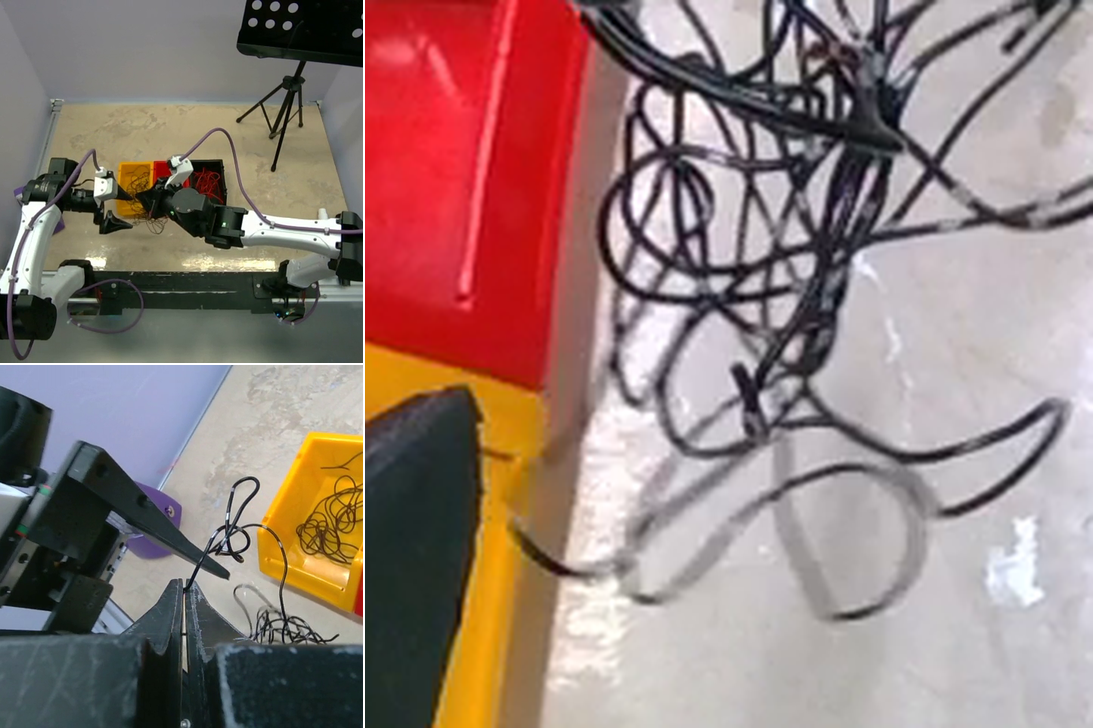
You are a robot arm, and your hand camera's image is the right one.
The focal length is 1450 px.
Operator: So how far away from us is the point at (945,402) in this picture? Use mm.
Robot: about 360 millimeters
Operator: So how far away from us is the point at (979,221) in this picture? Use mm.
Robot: about 371 millimeters
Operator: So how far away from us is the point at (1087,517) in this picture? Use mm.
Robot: about 349 millimeters
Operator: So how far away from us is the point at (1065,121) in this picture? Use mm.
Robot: about 376 millimeters
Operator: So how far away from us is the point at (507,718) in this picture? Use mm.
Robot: about 349 millimeters
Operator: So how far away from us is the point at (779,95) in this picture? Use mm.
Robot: about 383 millimeters
